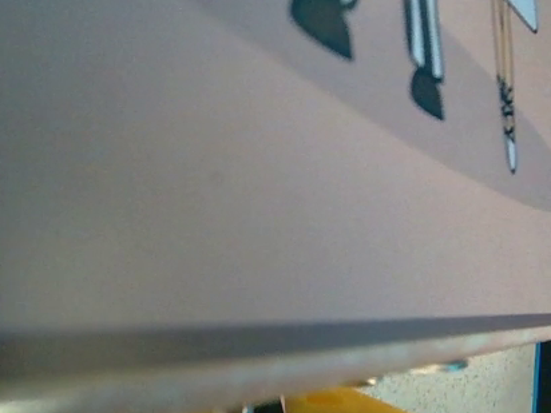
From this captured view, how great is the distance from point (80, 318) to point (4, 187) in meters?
0.010

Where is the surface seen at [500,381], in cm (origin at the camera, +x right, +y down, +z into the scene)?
(18.7, 14.6, 44.3)

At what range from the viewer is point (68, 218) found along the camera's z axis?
0.035 metres

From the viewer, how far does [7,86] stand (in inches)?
1.28

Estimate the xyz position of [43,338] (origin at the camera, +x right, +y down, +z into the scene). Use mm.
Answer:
(-15, 9, 33)

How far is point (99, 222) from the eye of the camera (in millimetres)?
36

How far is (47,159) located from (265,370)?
26 millimetres

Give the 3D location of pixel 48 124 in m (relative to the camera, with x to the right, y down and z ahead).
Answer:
(-0.015, -0.006, 0.034)

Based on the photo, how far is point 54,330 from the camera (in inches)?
1.31

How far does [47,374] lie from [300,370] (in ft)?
0.082

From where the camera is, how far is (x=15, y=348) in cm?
3.1

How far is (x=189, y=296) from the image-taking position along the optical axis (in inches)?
1.63

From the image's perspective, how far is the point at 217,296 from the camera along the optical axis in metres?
0.044

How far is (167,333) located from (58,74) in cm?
2.1

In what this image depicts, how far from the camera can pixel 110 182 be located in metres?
0.037

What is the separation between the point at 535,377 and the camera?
58.1 cm
